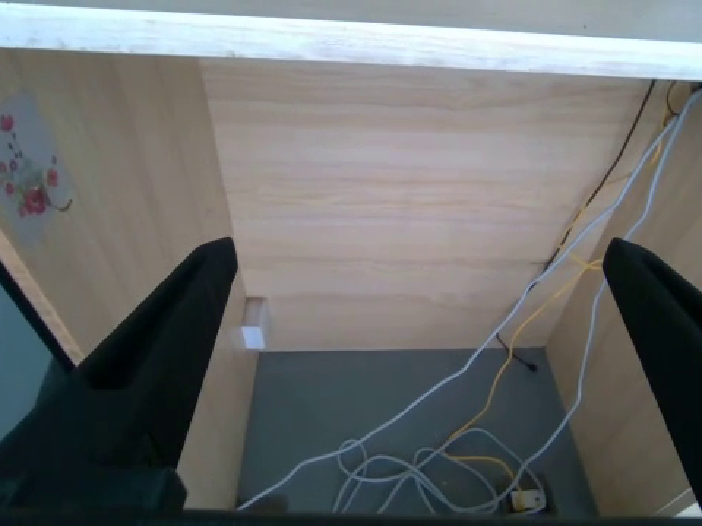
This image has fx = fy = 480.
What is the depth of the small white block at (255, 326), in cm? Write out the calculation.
True size ≈ 11.9 cm
Edge pixels: (255, 297), (255, 349)
Apparent size = 349 - 297 = 52 px
Distance from the camera = focal length · true size / apparent size = 480 · 11.9 / 52 = 109.8 cm
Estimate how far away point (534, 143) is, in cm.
84.7
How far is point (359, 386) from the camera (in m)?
1.183
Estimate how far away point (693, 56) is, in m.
0.227
